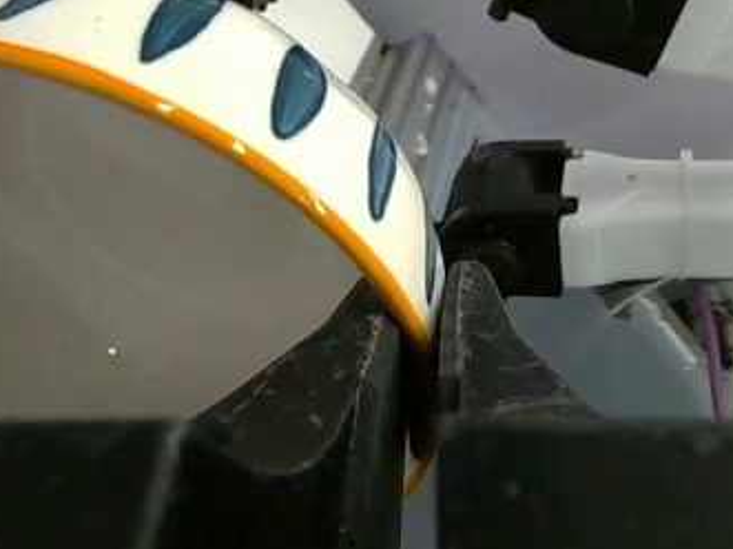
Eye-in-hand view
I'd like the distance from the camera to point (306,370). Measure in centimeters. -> Estimated at 9.7cm.
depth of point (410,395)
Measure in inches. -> 4.8in from the camera.
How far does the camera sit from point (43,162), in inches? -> Around 6.3in.
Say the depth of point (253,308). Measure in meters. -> I'd estimate 0.168m.
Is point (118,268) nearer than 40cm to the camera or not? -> Yep
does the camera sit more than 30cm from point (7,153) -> Nope
